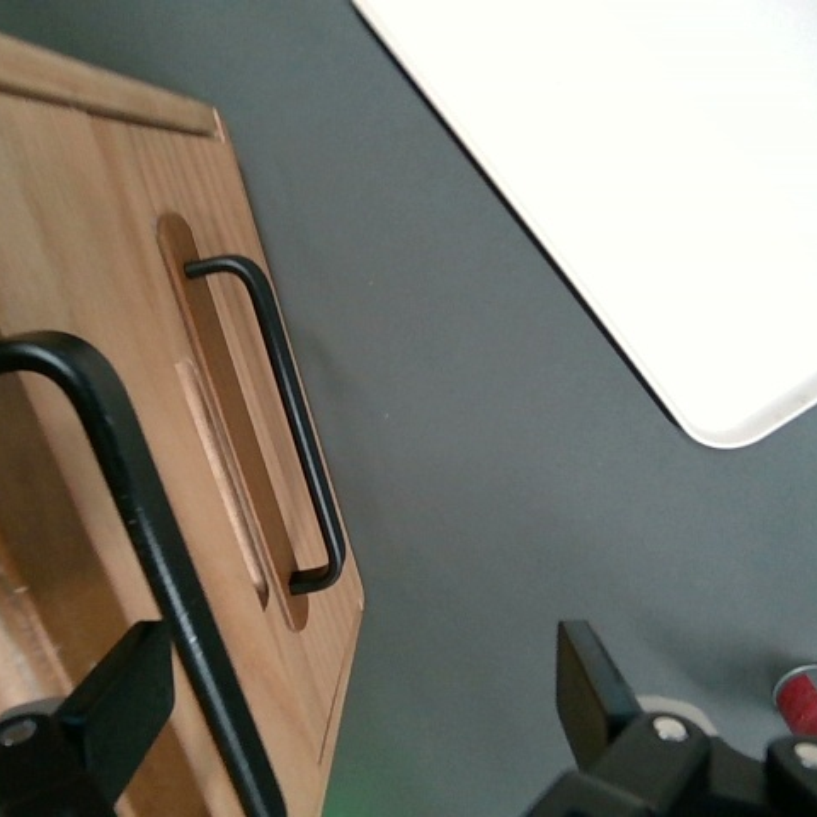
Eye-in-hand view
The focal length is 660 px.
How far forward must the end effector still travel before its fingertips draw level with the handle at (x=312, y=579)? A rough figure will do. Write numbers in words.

seven inches

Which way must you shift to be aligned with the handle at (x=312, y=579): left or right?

left

